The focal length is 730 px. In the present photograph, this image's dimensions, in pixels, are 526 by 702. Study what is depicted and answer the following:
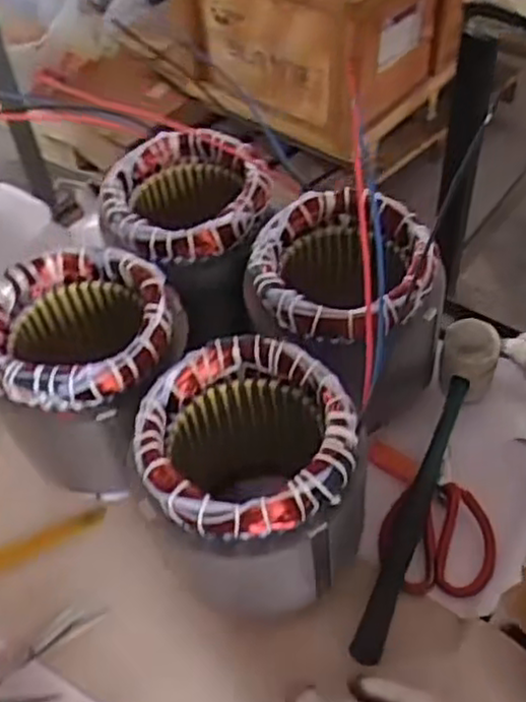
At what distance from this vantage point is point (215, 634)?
1.686ft

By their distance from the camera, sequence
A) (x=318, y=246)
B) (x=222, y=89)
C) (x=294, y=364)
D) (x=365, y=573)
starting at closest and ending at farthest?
(x=294, y=364) → (x=365, y=573) → (x=318, y=246) → (x=222, y=89)

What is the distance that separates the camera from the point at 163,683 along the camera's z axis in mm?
505

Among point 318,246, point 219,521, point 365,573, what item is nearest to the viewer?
point 219,521

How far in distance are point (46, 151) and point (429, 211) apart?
1.433 meters

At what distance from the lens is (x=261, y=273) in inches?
21.64

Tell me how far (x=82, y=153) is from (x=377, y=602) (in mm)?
2368

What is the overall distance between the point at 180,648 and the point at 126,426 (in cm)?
16.3

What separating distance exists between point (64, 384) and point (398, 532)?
0.896ft

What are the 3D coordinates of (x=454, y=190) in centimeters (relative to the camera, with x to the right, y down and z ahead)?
(41.5, -34.7, 155.5)

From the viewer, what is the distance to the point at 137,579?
55.3 cm

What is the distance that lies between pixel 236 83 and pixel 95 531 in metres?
2.008

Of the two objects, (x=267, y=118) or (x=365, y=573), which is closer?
(x=365, y=573)

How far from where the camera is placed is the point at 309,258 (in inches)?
24.43

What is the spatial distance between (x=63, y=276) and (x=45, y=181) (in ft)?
3.030

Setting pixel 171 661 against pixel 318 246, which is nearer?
pixel 171 661

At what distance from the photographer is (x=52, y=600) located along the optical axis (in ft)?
1.830

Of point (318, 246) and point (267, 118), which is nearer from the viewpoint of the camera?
point (318, 246)

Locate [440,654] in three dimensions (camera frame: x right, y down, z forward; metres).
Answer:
(0.125, 0.215, 0.501)

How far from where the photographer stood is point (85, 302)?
1.999 feet

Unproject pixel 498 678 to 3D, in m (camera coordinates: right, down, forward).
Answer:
(0.160, 0.223, 0.478)

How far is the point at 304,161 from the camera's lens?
258.8 cm

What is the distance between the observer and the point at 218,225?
23.35 inches
